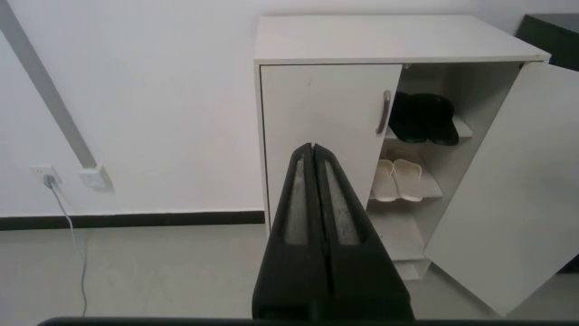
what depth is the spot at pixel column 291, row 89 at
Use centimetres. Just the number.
54.6
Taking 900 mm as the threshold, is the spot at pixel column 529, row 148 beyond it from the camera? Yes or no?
no
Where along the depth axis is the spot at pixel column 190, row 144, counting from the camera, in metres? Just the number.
0.981
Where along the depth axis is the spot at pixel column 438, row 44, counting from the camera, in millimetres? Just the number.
574
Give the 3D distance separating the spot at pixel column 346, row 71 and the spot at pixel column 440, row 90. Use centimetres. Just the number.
51.1
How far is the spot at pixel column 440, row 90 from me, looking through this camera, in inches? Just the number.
35.3
